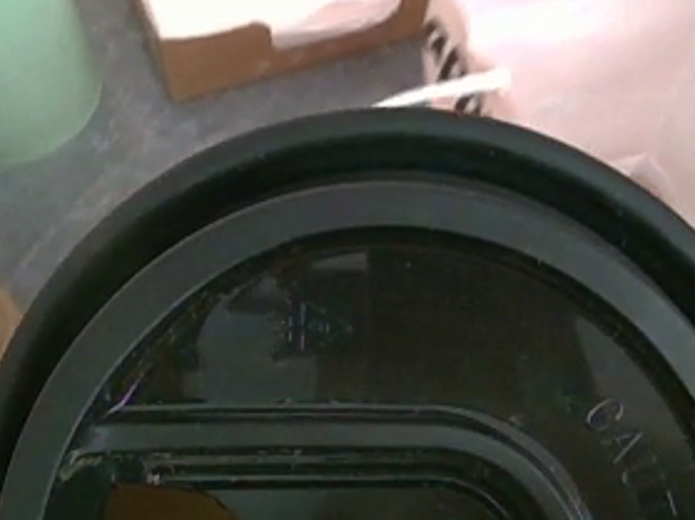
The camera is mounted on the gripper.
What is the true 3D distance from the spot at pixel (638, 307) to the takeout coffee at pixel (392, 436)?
Best guess: 2.5 cm.
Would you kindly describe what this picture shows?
The picture shows a close-up view from above of a round black plastic lid with raised lettering, with part of a brown box, a pale green object and some pinkish-white material behind it on a grey surface.
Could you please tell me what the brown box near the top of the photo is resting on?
The brown box is resting on a grey surface.
